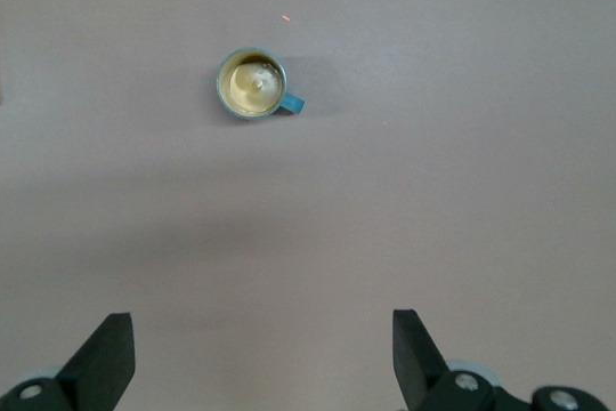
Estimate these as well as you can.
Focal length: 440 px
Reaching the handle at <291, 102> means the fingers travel 1.3 cm right, 8.4 cm up and 41.6 cm forward.
